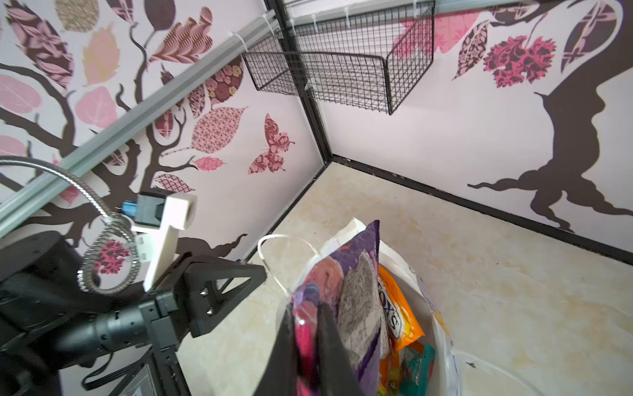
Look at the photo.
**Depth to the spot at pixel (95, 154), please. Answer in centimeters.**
Its depth is about 39.0 cm.

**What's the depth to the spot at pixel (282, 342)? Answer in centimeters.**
Its depth is about 7.1 cm.

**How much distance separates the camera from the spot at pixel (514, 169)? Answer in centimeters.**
46.5 cm, roughly.

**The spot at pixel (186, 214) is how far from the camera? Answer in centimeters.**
21.6 cm from the camera.

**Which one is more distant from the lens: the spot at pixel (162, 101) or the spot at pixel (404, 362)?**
It's the spot at pixel (162, 101).

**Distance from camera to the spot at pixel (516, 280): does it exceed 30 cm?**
Yes.

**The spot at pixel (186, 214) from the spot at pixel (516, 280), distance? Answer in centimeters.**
Roughly 57.8 cm.

